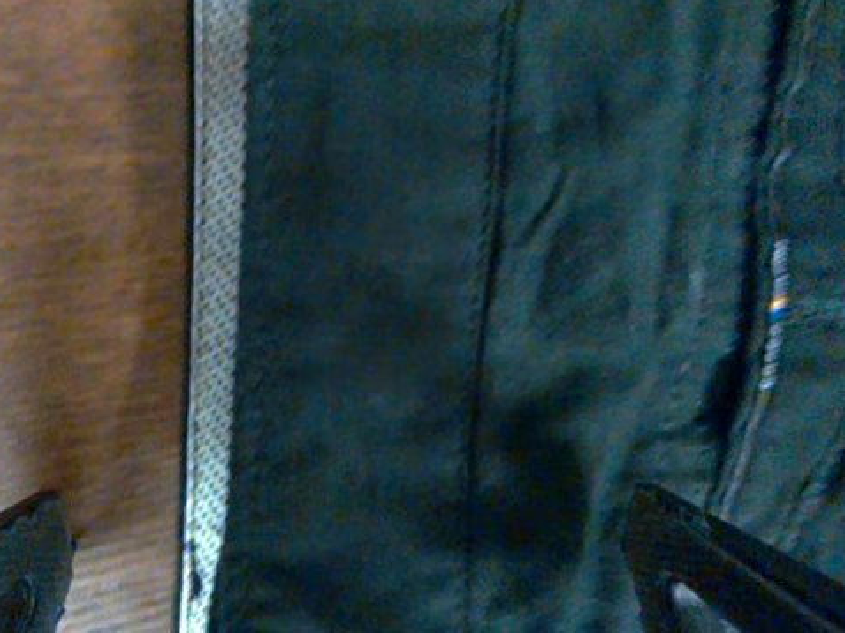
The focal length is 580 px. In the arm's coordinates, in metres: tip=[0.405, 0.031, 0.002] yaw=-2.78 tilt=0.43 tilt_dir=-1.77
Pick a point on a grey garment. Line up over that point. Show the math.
Grey garment: pixel (564, 179)
Going straight down, the gripper lands at: (325, 478)
Gap right in the picture ≈ 0.053 m
Gap up in the picture ≈ 0.060 m
Picture right, in the arm's axes = (cos(yaw), sin(yaw)) = (cos(-2.78), sin(-2.78)) = (-0.935, -0.354)
Picture up, in the arm's axes = (-sin(yaw), cos(yaw)) = (0.354, -0.935)
Move = gap right × picture right + gap up × picture up = 0.053 × (-0.935, -0.354) + 0.060 × (0.354, -0.935) = (-0.028, -0.075) m
Target = tip + move = (0.405, 0.031) + (-0.028, -0.075) = (0.377, -0.044) m
Distance to move = √((-0.028)² + (-0.075)²) = 0.080 m
Already lined up (within 0.02 m)? 0.080 ≥ 0.02, so no
